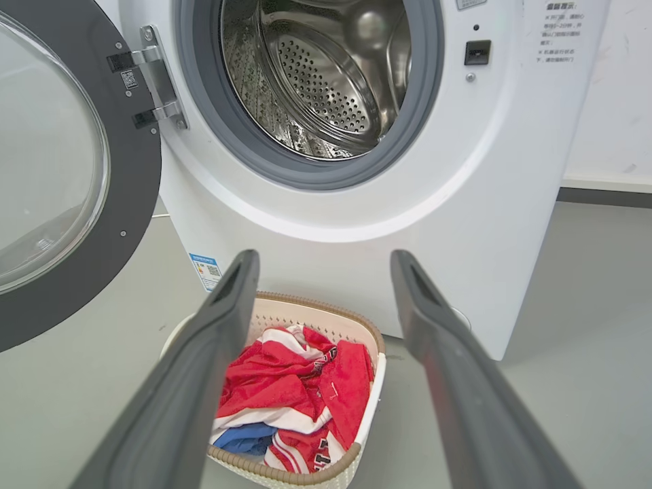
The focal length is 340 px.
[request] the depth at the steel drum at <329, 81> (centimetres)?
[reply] 76.6 cm
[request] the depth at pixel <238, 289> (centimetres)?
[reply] 9.2 cm
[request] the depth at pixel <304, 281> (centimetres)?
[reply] 60.6 cm
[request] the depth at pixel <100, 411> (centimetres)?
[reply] 59.7 cm
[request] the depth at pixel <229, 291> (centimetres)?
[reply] 9.4 cm
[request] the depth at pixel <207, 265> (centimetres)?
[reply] 69.8 cm
